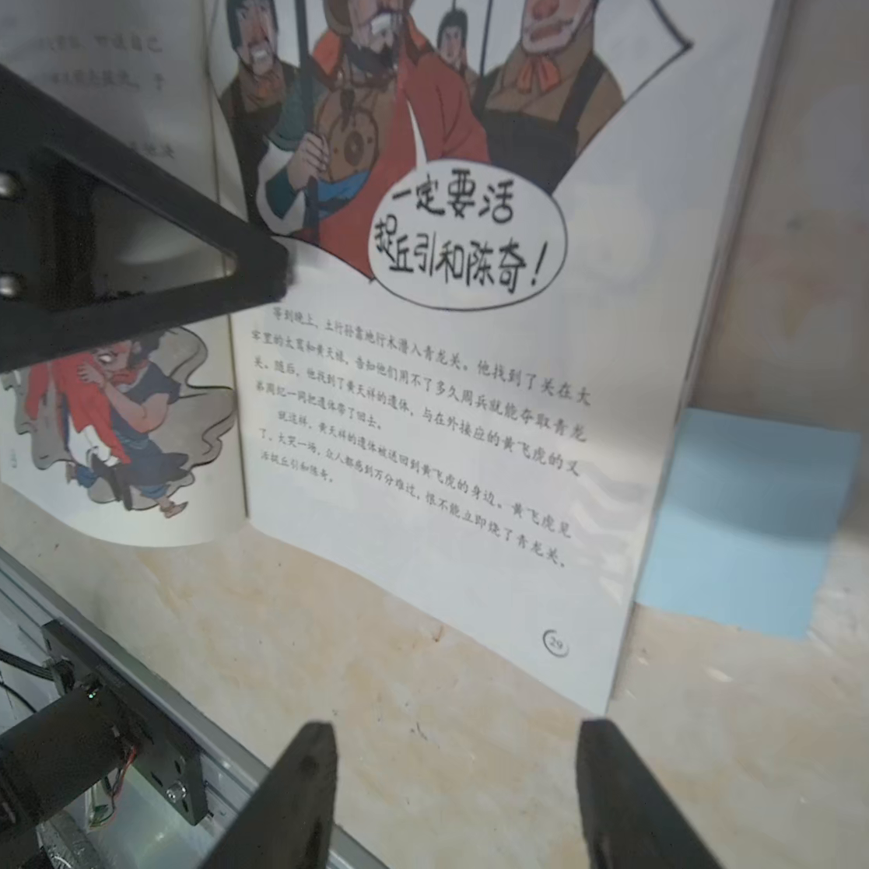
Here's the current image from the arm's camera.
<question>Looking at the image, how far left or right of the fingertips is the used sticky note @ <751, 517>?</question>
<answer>2.7 inches to the right, roughly.</answer>
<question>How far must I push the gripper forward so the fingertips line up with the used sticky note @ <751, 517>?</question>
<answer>The used sticky note @ <751, 517> is 1.5 inches ahead.</answer>
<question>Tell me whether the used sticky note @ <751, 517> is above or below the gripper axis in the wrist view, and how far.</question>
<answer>Offset is 0.6 inches up.</answer>
